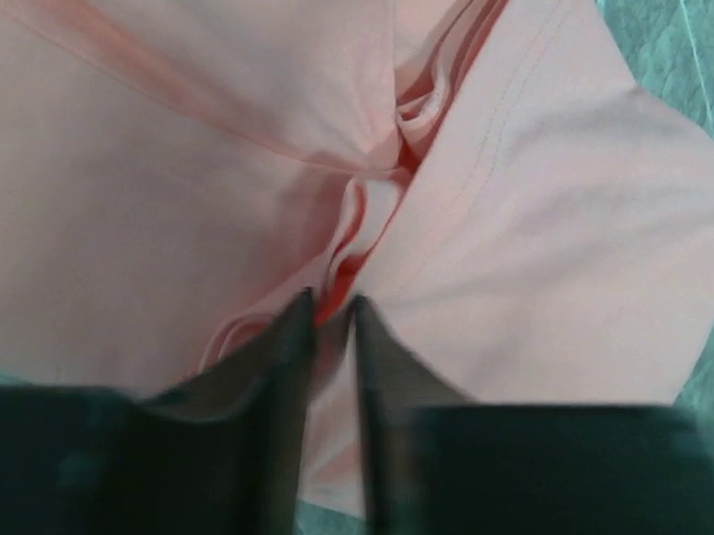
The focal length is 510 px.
**Question:** Which way is the pink cloth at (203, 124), left or right of the gripper jaws? Answer in a sentence.
**Answer:** To grasp the pink cloth, the jaws have to slide left.

**Question:** How far ahead of the fingertips is the pink cloth, measured along the gripper's pointing direction? Answer in a sentence.
**Answer:** Ignoring sideways offset, the pink cloth is ahead of the fingertips along the tool axis by 4.5 centimeters.

